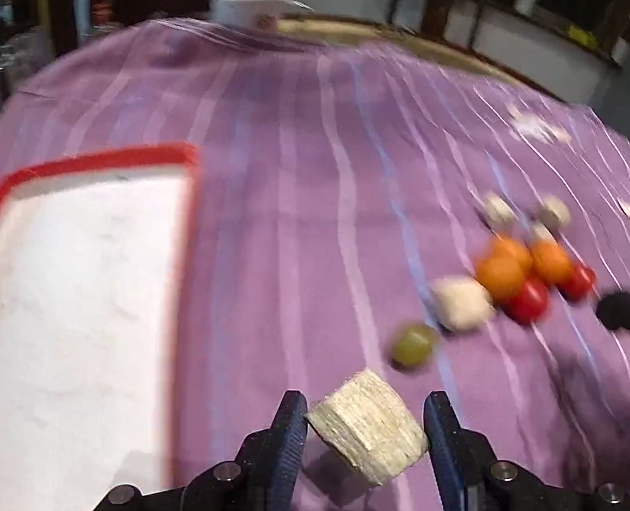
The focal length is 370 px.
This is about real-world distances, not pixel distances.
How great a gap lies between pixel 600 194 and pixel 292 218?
394mm

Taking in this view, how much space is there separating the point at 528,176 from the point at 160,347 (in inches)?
15.13

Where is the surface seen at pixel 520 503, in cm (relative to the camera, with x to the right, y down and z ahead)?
(4.0, 4.9, 5.2)

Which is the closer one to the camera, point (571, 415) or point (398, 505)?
point (398, 505)

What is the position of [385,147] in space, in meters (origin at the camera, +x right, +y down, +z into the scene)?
(0.065, -0.105, 0.336)

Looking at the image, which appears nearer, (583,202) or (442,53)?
(583,202)

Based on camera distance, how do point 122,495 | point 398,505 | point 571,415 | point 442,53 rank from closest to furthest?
point 122,495, point 398,505, point 571,415, point 442,53

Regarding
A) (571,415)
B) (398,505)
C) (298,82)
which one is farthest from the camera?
(298,82)

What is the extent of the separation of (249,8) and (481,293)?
1.460 feet

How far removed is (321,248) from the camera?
247 mm

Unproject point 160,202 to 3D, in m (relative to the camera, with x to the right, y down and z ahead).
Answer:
(-0.119, -0.044, 0.264)

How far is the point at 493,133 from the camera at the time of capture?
1.316 ft

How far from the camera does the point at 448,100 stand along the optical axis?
17.73 inches

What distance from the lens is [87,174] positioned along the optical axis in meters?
0.270

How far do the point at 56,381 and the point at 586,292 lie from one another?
378 millimetres

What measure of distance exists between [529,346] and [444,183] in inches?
6.43

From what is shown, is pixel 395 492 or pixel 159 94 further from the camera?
pixel 159 94

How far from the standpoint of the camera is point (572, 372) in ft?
0.653

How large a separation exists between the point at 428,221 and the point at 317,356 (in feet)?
0.475

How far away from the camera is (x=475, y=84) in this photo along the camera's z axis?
52.0cm

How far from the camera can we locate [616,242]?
305 mm

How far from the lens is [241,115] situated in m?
0.351

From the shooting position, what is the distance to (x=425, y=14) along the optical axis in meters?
1.203
